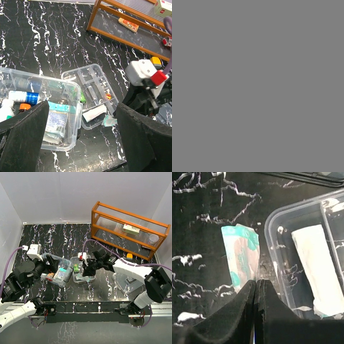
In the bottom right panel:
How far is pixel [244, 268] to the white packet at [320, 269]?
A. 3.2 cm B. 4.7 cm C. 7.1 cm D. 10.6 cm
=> D
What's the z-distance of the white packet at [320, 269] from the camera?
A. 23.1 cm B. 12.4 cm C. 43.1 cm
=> A
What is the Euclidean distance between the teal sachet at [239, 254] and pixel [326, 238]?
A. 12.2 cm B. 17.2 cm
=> A
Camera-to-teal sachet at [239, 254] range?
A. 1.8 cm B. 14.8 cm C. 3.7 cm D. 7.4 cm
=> B
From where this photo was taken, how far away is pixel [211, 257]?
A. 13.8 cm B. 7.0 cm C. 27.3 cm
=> C
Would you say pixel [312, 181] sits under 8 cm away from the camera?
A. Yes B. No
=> B
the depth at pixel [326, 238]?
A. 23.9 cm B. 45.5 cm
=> A
